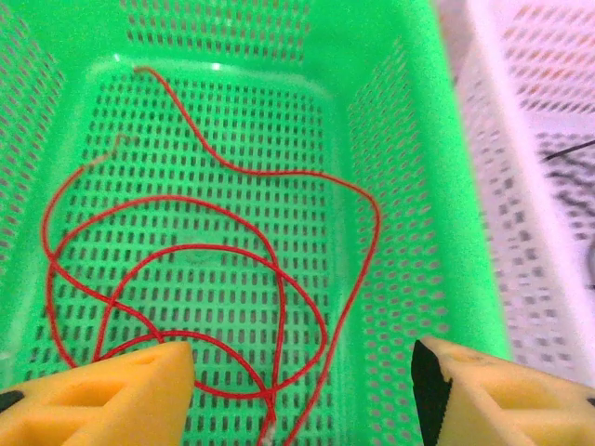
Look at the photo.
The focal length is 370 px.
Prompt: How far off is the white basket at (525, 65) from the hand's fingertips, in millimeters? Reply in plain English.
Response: Straight-line range from the fingertips to the white basket at (525, 65): 302 millimeters.

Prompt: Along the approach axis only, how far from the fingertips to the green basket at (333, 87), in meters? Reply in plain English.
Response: The forward offset of the green basket at (333, 87) from the gripper's fingertips along the approach axis is 0.236 meters.

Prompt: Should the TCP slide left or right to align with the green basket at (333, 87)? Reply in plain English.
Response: The green basket at (333, 87) is positioned to the gripper's right.

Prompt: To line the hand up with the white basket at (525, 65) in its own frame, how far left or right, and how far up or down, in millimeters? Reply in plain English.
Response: To center the white basket at (525, 65) on the tool axis, the gripper moves 175 millimeters right and 60 millimeters up.

